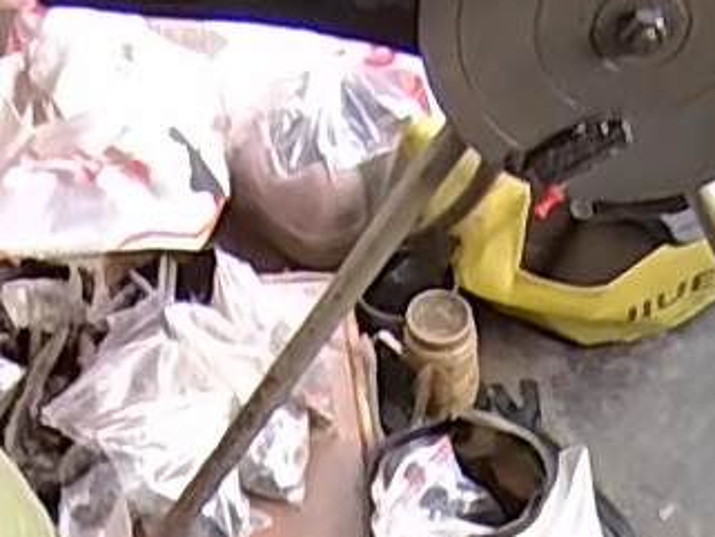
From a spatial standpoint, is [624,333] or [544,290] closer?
[544,290]

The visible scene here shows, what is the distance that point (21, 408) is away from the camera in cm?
73.7

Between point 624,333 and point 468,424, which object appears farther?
point 624,333

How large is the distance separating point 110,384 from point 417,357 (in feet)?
0.656

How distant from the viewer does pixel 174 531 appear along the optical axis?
0.656 m

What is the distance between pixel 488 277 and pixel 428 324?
5.6cm

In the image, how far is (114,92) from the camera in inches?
34.14

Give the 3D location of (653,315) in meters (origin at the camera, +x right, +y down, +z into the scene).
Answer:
(0.205, 0.033, 0.855)

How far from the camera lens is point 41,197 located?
82.1cm

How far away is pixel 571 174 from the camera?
1.700ft

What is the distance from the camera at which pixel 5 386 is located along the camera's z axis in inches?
29.31

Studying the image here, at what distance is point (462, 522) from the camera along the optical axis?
708 millimetres

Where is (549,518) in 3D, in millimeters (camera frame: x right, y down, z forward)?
(108, 140, 692)

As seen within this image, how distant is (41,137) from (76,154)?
25 millimetres

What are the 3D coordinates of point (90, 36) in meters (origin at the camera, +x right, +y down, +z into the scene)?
(-0.182, -0.158, 0.874)

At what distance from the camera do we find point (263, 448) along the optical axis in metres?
0.732

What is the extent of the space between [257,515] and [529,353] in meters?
0.266

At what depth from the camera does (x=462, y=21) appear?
1.566 feet

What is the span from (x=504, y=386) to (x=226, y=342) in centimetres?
22.2

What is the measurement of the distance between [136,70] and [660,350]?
0.427m
